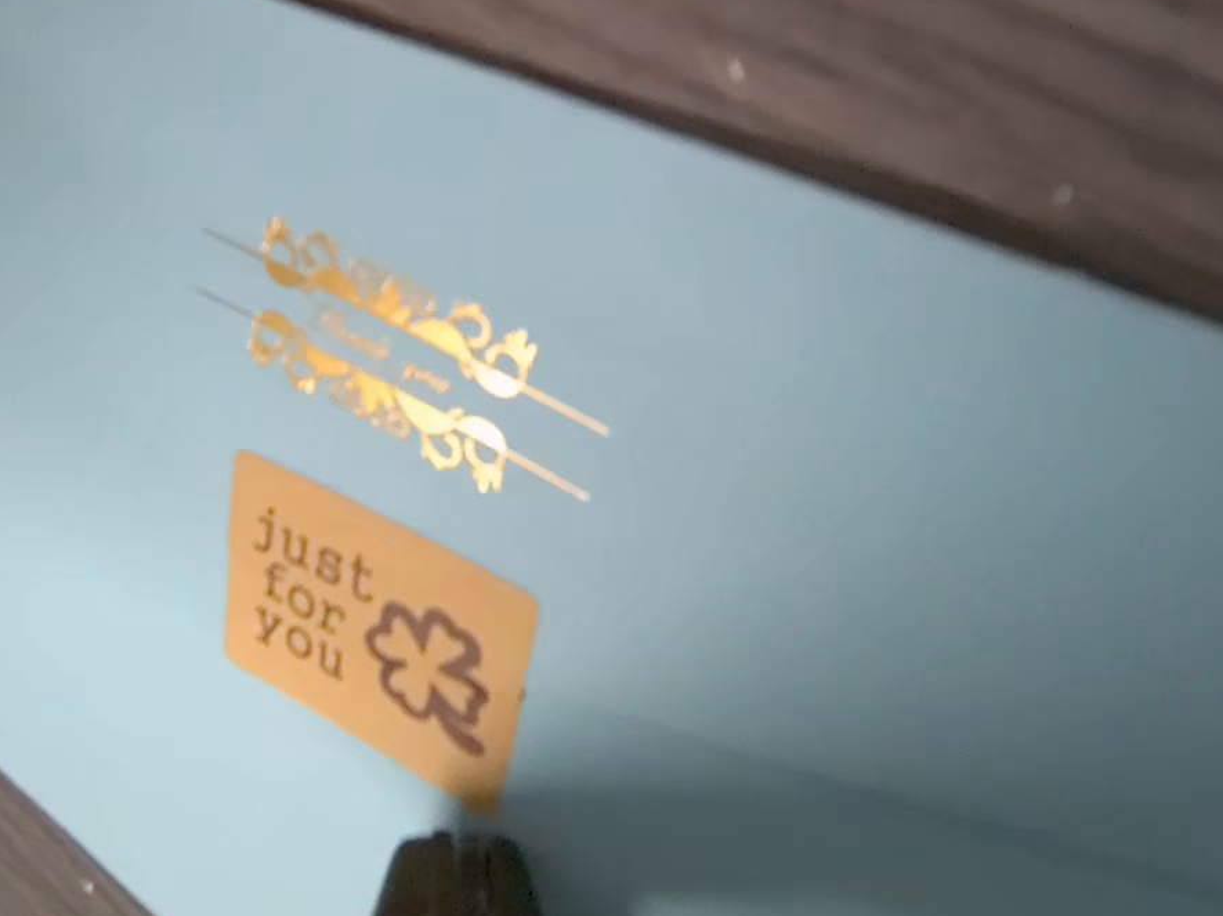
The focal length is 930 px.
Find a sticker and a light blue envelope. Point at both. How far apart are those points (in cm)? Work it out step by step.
Sticker: at (366, 622), depth ≈ 9.0 cm
Light blue envelope: at (1178, 760), depth ≈ 5.8 cm
Offset across the image ≈ 5.5 cm
Depth offset = 9.0 - 5.8 = 3.2 cm
Distance = √(offset across the image² + depth offset²) = √(5.5² + 3.2²) = 6.4 cm
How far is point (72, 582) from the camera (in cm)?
11.2
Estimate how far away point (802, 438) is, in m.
0.064
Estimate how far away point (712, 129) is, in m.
0.062
